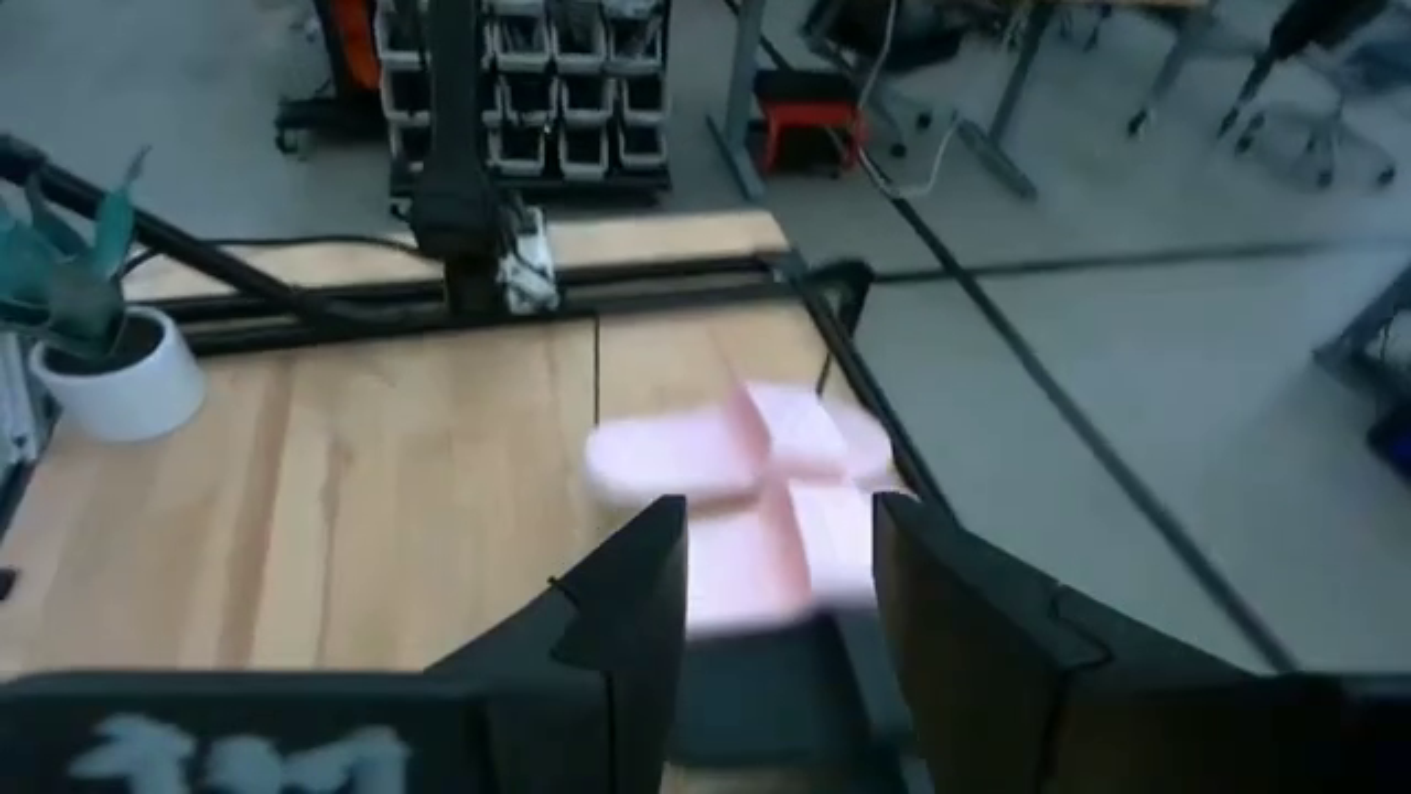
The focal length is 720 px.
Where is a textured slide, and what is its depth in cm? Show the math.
Pixel: (702, 453)
Opposite edges: (586, 459), (880, 427)
Apparent span = √((880 - 586)² + (459 - 427)²) = 296 px
True span ≈ 25.4 cm
Depth = focal length × true span / apparent span = 720 × 25.4 / 296 = 61.8 cm
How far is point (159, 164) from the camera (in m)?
2.443
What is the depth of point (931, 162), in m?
3.125
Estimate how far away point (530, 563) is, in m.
0.573
